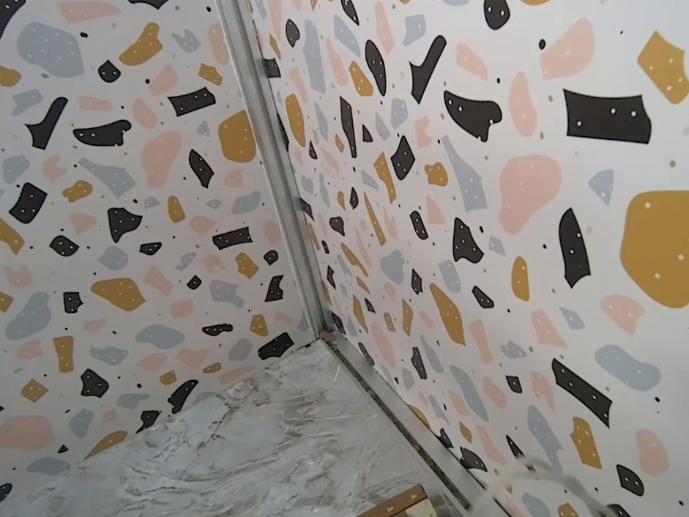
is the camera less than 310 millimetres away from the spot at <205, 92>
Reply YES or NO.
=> NO
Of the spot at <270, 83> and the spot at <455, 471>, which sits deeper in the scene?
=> In terms of distance to the camera, between the spot at <270, 83> and the spot at <455, 471> the larger belongs to the spot at <270, 83>.
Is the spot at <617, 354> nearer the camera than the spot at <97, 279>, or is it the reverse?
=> Between the spot at <97, 279> and the spot at <617, 354>, the nearer to the camera turns out to be the spot at <617, 354>.
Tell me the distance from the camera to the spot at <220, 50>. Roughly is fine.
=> The z-distance from the camera to the spot at <220, 50> is 680 millimetres.
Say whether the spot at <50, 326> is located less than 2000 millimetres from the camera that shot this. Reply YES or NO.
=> YES
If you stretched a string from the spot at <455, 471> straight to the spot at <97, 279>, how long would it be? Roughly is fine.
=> Between the spot at <455, 471> and the spot at <97, 279>, the distance is 515 millimetres.
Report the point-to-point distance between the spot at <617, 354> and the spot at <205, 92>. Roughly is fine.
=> The vector from the spot at <617, 354> to the spot at <205, 92> has a length of 593 millimetres.
